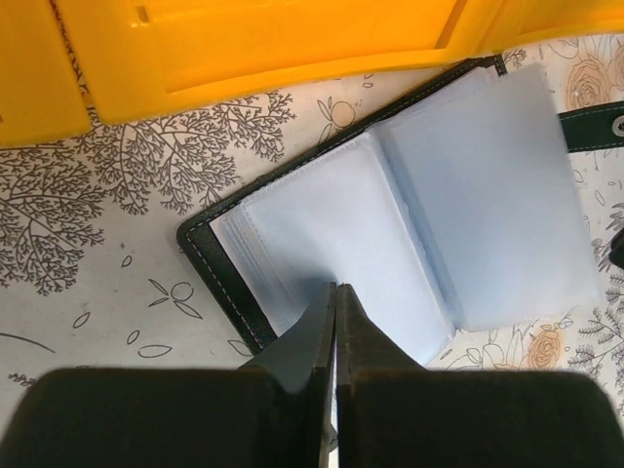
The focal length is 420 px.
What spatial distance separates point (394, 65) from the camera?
0.130 meters

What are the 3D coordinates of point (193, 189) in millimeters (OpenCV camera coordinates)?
(-39, -15, 141)

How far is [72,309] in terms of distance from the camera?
5.14 inches

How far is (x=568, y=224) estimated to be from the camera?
0.153m

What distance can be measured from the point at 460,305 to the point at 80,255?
0.146 m

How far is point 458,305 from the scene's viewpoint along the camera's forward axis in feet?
0.590

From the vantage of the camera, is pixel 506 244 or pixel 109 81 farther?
pixel 506 244

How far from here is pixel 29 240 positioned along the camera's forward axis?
125 mm

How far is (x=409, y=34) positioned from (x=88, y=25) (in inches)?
3.42

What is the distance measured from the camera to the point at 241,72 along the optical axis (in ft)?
0.358

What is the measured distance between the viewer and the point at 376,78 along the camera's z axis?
0.541 ft

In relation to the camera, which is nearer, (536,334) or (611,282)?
(536,334)

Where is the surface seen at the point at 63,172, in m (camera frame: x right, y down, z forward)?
(-0.072, -0.018, 0.127)

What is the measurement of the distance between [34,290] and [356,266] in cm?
10.4

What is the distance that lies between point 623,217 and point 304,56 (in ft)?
0.768

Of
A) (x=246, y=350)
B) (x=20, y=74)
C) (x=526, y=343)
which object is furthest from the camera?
(x=526, y=343)

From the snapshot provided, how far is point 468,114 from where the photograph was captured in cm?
15.5

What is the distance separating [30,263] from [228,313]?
0.059 m

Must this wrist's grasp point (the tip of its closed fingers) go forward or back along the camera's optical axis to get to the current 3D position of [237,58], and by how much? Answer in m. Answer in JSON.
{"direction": "back", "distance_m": 0.043}

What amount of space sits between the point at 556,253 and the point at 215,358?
13.5 cm

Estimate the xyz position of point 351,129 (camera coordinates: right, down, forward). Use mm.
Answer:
(15, -40, 160)

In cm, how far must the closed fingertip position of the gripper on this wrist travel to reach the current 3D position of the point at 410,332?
4.7

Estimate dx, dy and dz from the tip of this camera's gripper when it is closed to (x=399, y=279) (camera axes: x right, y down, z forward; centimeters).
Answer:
(2.7, -0.2, 2.1)

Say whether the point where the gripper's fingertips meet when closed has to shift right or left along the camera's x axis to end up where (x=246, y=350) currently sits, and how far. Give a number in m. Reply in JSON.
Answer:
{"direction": "left", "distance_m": 0.033}

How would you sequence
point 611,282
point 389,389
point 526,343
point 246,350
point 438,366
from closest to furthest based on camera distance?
point 389,389
point 246,350
point 438,366
point 526,343
point 611,282

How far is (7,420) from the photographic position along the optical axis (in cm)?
12.6

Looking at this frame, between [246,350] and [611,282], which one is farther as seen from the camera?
[611,282]
